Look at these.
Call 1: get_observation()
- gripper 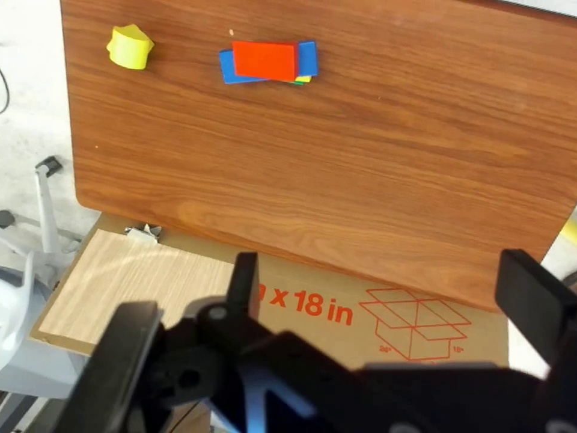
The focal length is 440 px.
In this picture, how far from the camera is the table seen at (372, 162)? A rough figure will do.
Measured from the camera, the table seen at (372, 162) is 50 centimeters away.

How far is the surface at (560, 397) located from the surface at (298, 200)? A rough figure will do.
The distance of the surface at (560, 397) from the surface at (298, 200) is about 47 centimeters.

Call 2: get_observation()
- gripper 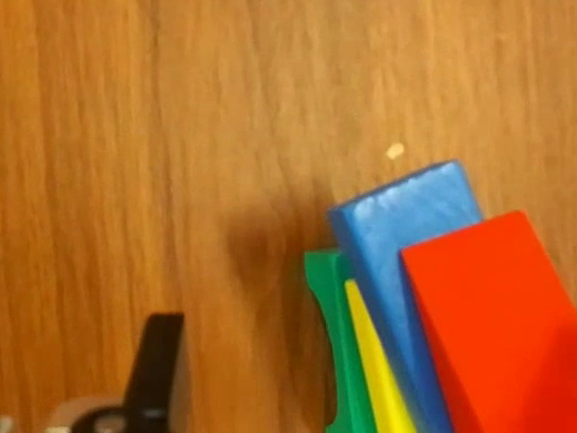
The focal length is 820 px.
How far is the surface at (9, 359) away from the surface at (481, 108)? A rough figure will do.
Going straight from the surface at (9, 359) to the surface at (481, 108) covers 16 centimeters.

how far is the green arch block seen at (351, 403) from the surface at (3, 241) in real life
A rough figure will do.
The vector from the surface at (3, 241) to the green arch block seen at (351, 403) has a length of 10 centimeters.

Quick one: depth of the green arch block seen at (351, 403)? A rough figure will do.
The green arch block seen at (351, 403) appears at a camera distance of 21 centimeters.

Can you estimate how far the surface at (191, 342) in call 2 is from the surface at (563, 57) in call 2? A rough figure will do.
The real-world distance between the surface at (563, 57) in call 2 and the surface at (191, 342) in call 2 is approximately 14 centimeters.

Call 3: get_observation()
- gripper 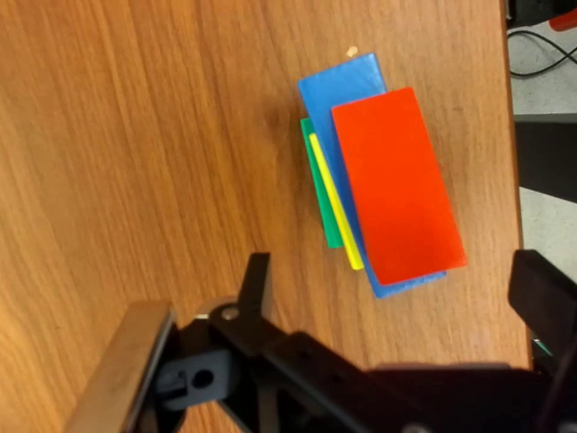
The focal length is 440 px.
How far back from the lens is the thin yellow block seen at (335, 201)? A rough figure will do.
In this image, the depth of the thin yellow block seen at (335, 201) is roughly 18 centimeters.

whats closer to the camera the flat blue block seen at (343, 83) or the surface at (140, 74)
When the flat blue block seen at (343, 83) and the surface at (140, 74) are compared by distance to the camera, the closer is the flat blue block seen at (343, 83).

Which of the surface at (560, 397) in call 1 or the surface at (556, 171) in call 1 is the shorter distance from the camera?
From the camera's viewpoint, the closer of the surface at (560, 397) in call 1 and the surface at (556, 171) in call 1 is the surface at (560, 397) in call 1.

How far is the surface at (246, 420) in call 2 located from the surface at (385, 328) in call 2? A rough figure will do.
The real-world distance between the surface at (246, 420) in call 2 and the surface at (385, 328) in call 2 is approximately 7 centimeters.

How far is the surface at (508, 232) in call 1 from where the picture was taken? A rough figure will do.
The surface at (508, 232) in call 1 is at a depth of 50 centimeters.

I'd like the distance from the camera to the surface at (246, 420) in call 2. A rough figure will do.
Relative to the camera, the surface at (246, 420) in call 2 sits at a depth of 23 centimeters.

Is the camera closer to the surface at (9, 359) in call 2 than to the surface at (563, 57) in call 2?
Yes

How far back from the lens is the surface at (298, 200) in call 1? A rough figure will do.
Relative to the camera, the surface at (298, 200) in call 1 sits at a depth of 54 centimeters.

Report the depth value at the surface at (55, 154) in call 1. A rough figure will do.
From the lens, the surface at (55, 154) in call 1 is about 158 centimeters away.

